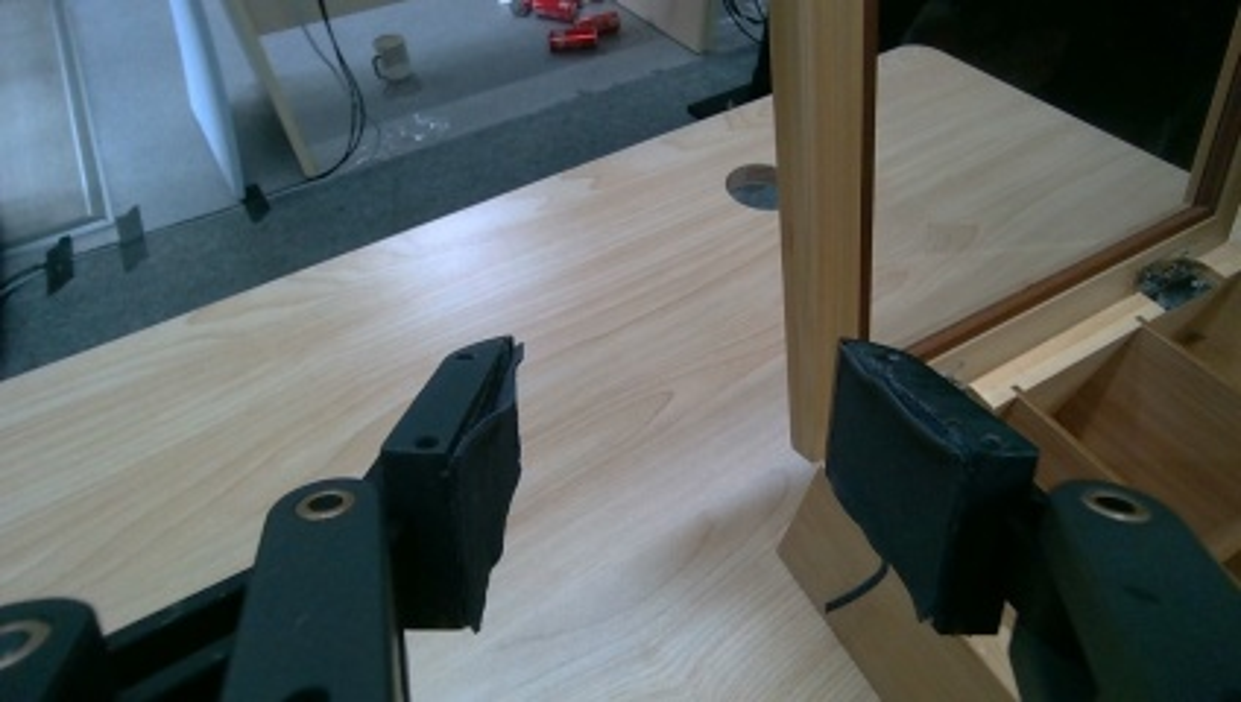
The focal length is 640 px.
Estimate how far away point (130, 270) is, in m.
1.295
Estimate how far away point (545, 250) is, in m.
0.376
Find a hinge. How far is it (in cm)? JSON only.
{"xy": [1172, 279], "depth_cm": 25.8}
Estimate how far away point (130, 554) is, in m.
0.259
